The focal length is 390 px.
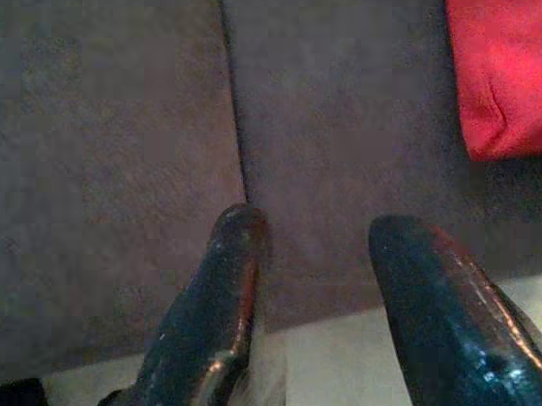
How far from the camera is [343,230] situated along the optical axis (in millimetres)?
250

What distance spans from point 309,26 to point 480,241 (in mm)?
182

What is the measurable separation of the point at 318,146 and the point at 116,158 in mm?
118

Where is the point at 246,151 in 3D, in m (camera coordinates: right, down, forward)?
(-0.015, -0.032, 0.243)

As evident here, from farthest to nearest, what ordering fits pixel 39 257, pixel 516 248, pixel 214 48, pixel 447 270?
pixel 516 248
pixel 214 48
pixel 39 257
pixel 447 270

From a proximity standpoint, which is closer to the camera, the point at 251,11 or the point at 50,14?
the point at 50,14

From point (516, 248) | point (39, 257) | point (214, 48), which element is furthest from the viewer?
point (516, 248)

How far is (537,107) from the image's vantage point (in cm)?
19.5

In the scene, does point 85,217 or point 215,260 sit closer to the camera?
point 215,260

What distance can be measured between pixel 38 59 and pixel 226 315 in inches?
8.03

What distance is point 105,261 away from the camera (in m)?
0.22

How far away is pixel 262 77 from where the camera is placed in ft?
0.79

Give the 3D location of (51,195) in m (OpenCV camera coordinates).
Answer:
(-0.115, -0.004, 0.204)

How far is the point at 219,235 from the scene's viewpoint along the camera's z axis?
8.4cm

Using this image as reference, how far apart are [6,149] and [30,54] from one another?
0.168 feet

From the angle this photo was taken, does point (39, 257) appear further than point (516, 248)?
No

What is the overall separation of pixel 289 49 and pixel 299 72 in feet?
0.05

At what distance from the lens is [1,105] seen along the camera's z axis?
197 mm

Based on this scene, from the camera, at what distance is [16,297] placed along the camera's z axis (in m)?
0.21

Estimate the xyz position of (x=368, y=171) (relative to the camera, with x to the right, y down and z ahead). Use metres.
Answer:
(0.060, -0.020, 0.242)

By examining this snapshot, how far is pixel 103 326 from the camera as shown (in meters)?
0.23

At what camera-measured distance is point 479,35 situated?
0.711 ft

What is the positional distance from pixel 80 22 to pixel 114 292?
150 millimetres
